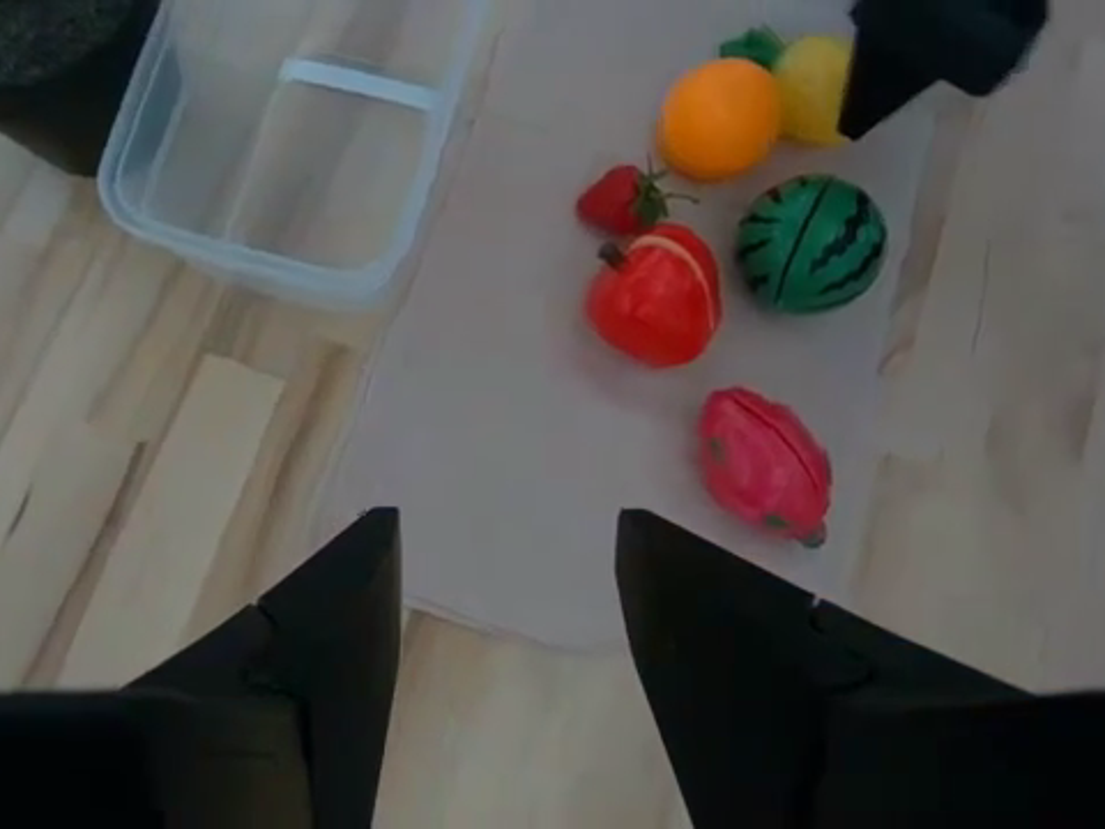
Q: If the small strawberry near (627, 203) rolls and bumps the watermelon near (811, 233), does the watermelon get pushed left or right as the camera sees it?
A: right
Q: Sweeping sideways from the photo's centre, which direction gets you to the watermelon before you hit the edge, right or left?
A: right
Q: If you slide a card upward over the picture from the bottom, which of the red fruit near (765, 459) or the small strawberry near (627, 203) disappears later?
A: the small strawberry
